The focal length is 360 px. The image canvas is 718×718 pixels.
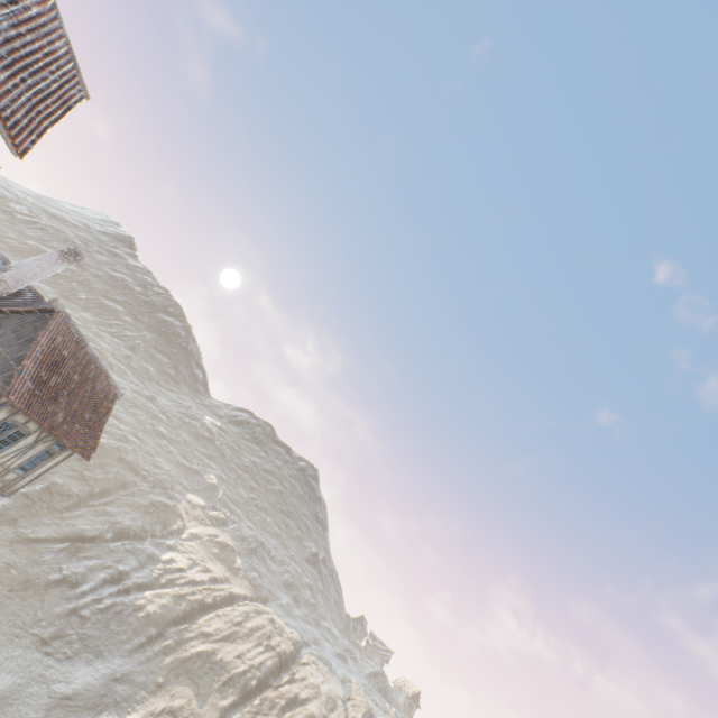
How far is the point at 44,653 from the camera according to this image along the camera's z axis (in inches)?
965

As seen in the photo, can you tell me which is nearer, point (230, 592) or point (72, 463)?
point (72, 463)

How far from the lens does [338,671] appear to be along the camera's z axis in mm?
50875

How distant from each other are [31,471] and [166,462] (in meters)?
49.8

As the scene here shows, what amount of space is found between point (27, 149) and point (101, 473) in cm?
4487

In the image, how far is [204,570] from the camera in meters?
44.3

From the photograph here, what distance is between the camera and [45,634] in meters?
25.3

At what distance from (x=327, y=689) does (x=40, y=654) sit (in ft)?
95.8

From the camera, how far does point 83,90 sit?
11195mm

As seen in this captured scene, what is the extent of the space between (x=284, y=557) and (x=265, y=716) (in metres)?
43.4

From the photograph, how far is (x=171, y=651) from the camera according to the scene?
31219 millimetres

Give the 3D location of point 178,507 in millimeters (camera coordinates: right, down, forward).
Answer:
(-25862, 21350, 51562)

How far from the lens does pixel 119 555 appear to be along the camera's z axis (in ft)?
116

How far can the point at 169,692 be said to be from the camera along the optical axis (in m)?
28.2

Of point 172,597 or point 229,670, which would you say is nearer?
point 229,670

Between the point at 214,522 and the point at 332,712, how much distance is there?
104 feet

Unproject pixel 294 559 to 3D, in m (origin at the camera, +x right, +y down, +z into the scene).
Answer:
(-14.16, 43.96, 78.81)

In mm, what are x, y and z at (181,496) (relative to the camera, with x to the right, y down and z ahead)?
(-27830, 21509, 56188)

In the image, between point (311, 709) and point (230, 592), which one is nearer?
point (311, 709)

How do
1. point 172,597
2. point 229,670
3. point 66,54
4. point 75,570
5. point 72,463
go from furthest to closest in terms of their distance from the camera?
point 72,463, point 172,597, point 229,670, point 75,570, point 66,54

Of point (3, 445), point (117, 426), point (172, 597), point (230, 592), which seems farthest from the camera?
point (117, 426)

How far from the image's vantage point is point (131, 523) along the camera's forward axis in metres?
40.9

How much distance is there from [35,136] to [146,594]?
3922 centimetres
